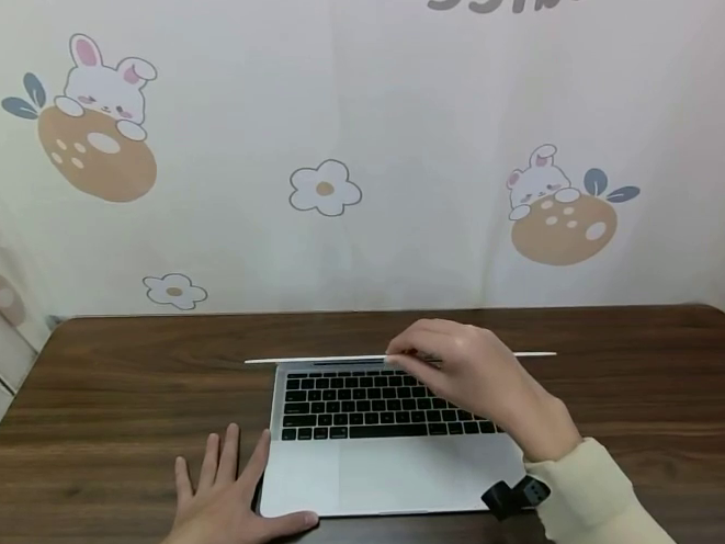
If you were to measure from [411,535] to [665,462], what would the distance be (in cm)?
30.7

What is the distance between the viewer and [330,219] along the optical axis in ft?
2.111

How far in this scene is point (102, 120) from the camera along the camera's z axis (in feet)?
1.700

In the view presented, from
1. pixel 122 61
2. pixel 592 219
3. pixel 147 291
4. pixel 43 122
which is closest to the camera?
pixel 122 61

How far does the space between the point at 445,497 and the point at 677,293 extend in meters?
0.486

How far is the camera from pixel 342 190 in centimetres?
60.9

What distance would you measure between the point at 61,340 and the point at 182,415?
25.1 cm

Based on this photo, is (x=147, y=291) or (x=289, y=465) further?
(x=147, y=291)

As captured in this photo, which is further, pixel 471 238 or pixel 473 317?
pixel 473 317

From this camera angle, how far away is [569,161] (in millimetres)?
596

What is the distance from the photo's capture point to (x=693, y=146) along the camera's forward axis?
0.564m

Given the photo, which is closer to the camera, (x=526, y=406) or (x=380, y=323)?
(x=526, y=406)

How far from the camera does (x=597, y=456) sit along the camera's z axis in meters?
0.400

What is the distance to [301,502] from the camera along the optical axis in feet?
1.807

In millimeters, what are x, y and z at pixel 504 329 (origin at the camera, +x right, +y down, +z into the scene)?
(204, 91, 730)

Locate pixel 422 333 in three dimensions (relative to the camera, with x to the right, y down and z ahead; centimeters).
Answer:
(5.4, 6.1, 46.0)

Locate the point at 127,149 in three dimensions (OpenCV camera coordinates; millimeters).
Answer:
(-251, -146, 547)

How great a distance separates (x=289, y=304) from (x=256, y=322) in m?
0.066

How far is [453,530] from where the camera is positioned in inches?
21.02

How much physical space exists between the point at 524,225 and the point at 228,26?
1.414 ft

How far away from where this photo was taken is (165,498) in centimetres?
57.4

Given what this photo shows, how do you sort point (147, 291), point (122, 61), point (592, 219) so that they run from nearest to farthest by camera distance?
point (122, 61) < point (592, 219) < point (147, 291)

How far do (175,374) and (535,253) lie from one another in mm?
520
